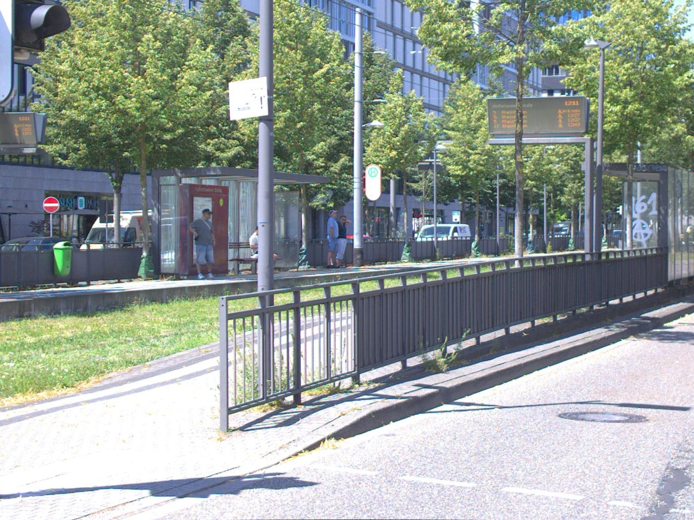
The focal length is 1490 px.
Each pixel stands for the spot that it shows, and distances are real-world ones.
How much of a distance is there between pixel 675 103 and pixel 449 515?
23.5 meters

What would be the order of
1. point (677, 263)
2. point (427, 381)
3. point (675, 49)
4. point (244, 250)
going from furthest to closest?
point (244, 250)
point (675, 49)
point (677, 263)
point (427, 381)

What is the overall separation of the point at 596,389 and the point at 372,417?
4433 mm

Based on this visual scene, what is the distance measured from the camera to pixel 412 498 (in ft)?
30.0

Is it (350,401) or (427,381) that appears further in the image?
(427,381)

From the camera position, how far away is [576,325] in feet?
67.6

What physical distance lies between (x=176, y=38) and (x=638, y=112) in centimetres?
1128

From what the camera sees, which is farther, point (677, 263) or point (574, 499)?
point (677, 263)

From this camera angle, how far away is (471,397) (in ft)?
44.9

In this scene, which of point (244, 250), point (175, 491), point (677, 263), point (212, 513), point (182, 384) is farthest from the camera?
point (244, 250)

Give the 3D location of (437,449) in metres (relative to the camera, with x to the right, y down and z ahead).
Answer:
(0.68, 1.41, 11.16)

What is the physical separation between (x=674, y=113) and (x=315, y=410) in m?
20.4

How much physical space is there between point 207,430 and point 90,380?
365 cm

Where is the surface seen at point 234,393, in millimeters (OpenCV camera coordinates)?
(-1069, 1266, 14179)

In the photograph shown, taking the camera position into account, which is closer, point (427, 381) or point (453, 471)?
point (453, 471)

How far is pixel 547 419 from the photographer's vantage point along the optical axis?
42.6 feet

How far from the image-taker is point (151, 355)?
752 inches

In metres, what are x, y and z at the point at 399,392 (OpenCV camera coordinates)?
(0.48, 1.21, 13.62)

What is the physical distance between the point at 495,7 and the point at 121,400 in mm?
10889

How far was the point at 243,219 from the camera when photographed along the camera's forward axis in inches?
1481

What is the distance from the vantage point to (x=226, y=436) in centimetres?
1128

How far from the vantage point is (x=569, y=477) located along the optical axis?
33.0 ft

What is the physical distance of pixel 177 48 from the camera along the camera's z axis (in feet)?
115
